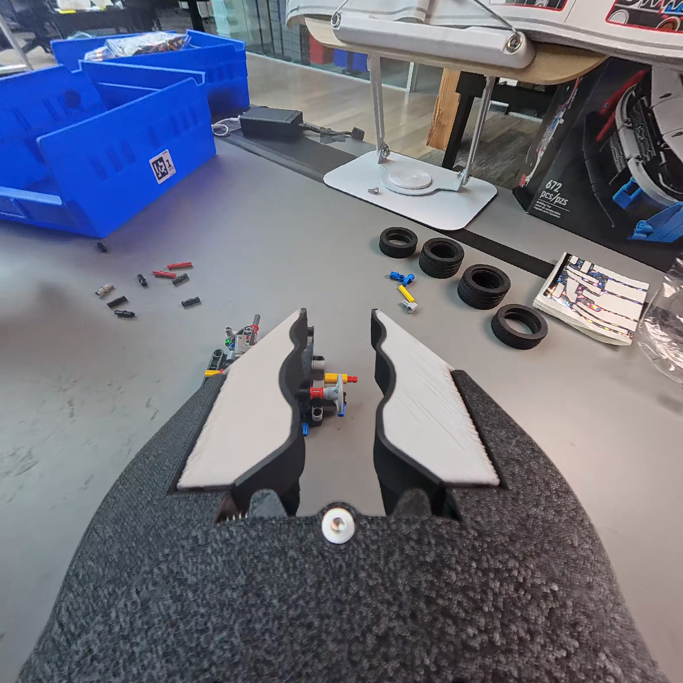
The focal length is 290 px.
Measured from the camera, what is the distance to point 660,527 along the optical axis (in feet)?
0.56

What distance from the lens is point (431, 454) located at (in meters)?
0.07

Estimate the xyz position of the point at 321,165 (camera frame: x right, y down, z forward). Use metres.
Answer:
(-0.034, -0.290, 0.471)

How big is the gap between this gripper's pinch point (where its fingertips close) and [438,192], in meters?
0.36

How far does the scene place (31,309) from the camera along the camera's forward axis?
0.872 ft

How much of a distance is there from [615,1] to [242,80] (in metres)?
0.65

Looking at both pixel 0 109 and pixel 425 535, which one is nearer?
pixel 425 535

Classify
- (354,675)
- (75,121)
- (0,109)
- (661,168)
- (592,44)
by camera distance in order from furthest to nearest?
1. (75,121)
2. (0,109)
3. (661,168)
4. (592,44)
5. (354,675)

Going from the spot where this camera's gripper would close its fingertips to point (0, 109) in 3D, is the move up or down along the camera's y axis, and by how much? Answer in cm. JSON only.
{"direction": "up", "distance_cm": 27.9}

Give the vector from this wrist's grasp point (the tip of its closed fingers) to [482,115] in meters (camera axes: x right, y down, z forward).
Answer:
(0.160, -0.241, 0.172)

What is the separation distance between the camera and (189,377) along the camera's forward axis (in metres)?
0.23

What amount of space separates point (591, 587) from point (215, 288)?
30.9 cm

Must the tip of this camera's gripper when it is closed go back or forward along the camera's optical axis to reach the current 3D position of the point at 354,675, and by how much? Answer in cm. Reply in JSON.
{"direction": "back", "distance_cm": 11.6}

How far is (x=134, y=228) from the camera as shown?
34.9cm

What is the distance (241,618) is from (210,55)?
0.80 m

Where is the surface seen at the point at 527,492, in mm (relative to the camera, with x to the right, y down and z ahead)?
(40, 32, 61)

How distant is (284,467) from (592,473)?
222 millimetres

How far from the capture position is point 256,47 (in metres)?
4.41

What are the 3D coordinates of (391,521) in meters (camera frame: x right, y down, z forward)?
(0.009, 0.033, 0.052)

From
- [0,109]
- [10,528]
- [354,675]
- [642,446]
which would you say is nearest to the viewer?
[354,675]

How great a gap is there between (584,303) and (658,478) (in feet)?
0.50

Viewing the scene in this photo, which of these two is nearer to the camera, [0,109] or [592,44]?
[592,44]

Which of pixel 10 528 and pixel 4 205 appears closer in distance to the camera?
pixel 10 528

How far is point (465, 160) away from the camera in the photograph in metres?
2.16

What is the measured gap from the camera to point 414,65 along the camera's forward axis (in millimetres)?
3156

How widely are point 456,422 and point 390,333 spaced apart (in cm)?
4.7

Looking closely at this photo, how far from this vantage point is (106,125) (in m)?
0.30
